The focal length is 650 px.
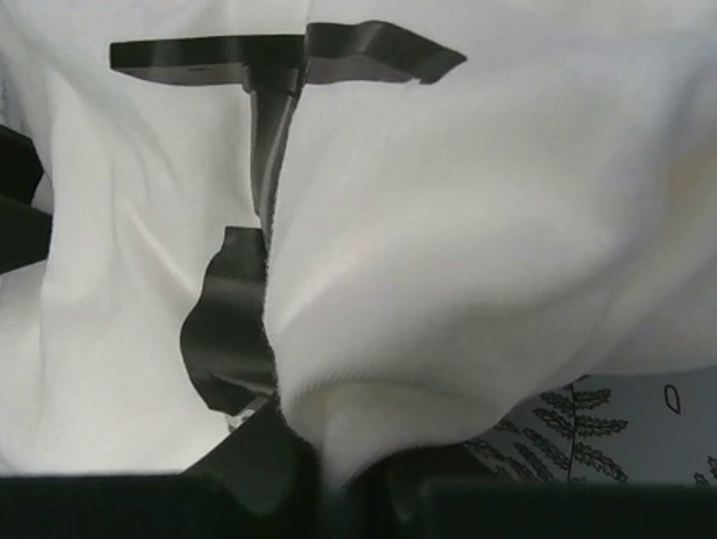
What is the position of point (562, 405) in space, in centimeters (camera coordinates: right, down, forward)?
(4.0, 2.7, 12.7)

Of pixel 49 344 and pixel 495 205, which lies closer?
pixel 495 205

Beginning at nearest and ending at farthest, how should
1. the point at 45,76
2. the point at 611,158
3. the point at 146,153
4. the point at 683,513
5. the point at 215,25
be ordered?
1. the point at 683,513
2. the point at 611,158
3. the point at 215,25
4. the point at 146,153
5. the point at 45,76

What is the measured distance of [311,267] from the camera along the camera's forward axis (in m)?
0.105

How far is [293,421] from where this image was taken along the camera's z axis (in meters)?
0.097

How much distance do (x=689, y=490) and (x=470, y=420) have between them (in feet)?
0.229

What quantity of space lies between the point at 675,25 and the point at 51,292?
0.604 ft

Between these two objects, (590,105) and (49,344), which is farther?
(49,344)

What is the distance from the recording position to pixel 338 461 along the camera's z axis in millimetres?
84

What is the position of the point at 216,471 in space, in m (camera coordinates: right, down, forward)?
(-0.017, 0.024, 0.077)

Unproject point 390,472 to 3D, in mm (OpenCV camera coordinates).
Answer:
(4, 24, 77)

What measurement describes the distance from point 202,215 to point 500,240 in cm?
9.1

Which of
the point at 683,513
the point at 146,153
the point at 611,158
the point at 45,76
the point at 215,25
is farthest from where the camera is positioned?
the point at 45,76

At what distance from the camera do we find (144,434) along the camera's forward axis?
180 millimetres

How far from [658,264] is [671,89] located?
0.028 metres

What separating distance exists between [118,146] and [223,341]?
67mm

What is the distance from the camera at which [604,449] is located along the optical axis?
12.2cm

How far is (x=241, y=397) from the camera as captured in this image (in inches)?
6.25

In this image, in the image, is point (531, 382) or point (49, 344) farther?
point (49, 344)

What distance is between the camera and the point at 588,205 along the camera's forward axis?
0.300ft

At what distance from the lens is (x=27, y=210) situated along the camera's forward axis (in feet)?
0.674

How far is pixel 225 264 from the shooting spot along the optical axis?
159 mm

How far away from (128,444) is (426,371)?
120mm
